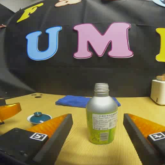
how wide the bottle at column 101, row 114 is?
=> 0.064 m
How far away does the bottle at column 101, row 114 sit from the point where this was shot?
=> 0.196 m
